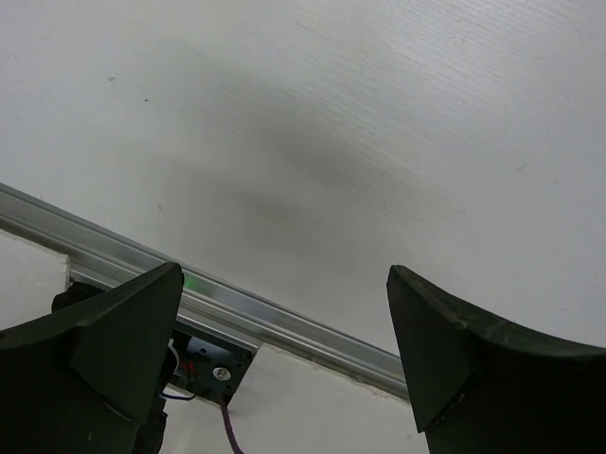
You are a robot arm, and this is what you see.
(1) Sideways, where's the metal rail compared to the fingertips? (in inches) Roughly is fine. Write numbers in words.
Solution: seven inches left
(2) Work out how far the metal rail is from the camera's viewpoint. (in inches) Roughly is fine. Write numbers in words.
Solution: fourteen inches
